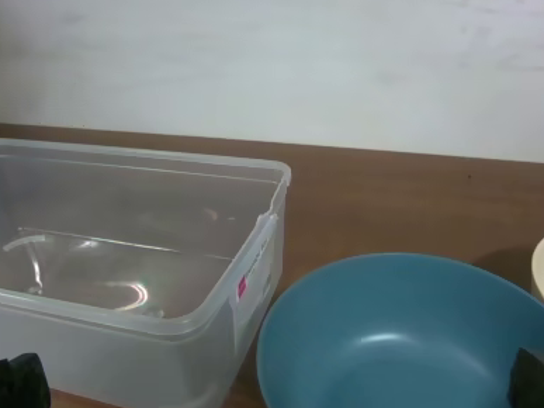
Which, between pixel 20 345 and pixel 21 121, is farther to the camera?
pixel 21 121

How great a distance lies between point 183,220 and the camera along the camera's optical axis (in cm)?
41.0

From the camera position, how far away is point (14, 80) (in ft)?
2.442

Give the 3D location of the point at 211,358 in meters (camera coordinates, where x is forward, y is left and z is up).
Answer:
(0.258, 0.034, -0.088)

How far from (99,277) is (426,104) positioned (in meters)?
0.431

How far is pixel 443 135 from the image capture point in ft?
1.924

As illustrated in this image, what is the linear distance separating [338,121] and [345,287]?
0.360 meters

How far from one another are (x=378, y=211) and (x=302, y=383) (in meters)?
0.252

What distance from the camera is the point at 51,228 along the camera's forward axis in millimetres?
469

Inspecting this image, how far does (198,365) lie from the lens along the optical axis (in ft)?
0.813

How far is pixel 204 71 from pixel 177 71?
42mm

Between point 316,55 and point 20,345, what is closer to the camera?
point 20,345

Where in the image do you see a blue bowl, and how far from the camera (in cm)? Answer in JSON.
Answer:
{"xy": [412, 367], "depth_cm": 29.7}

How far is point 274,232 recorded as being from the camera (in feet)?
1.067

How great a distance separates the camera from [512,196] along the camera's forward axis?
0.499 m

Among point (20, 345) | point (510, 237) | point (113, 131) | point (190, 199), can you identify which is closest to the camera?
point (20, 345)

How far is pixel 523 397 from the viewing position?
90 mm

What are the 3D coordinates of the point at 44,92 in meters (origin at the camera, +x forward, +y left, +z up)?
(0.740, 0.372, 0.183)
